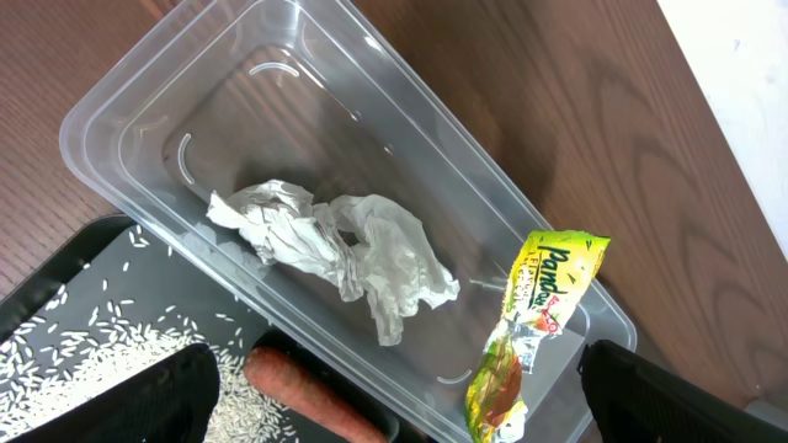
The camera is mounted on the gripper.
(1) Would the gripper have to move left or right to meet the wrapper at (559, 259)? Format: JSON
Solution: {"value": "right"}
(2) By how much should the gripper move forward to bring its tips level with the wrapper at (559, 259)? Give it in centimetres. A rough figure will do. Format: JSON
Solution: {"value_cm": 13}
